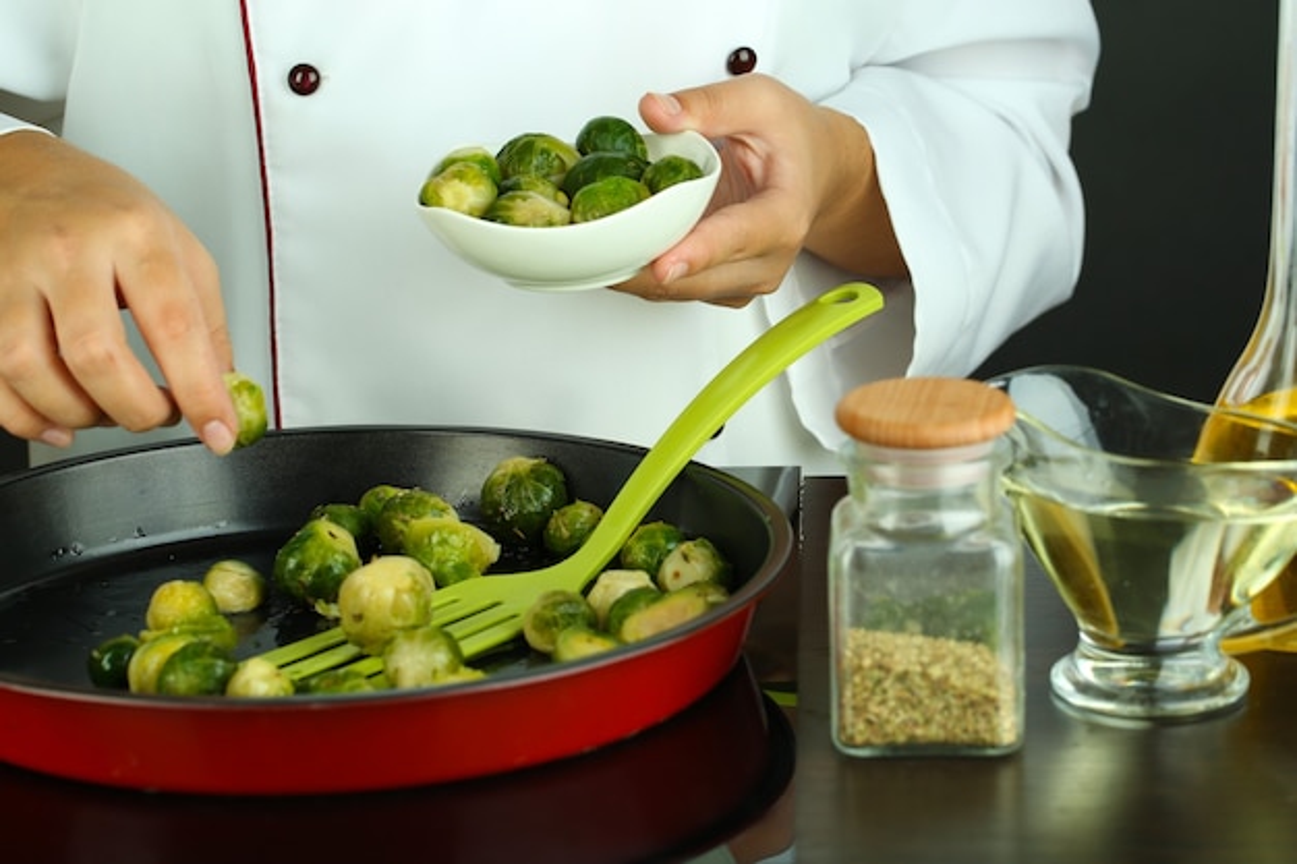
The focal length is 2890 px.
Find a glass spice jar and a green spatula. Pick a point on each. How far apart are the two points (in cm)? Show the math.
Glass spice jar: pixel (925, 572), depth ≈ 79.3 cm
Green spatula: pixel (641, 492), depth ≈ 95.1 cm
Gap in the image plane ≈ 8.1 cm
Depth gap = 95.1 − 79.3 = 15.8 cm
Distance = √(gap in the image plane² + depth gap²) = √(8.1² + 15.8²) = 17.8 cm
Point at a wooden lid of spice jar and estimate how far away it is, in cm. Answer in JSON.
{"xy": [925, 413], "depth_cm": 78.2}
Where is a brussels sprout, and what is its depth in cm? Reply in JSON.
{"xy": [384, 601], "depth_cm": 87.8}
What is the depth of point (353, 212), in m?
1.141
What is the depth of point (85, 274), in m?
0.918
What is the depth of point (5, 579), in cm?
97.0
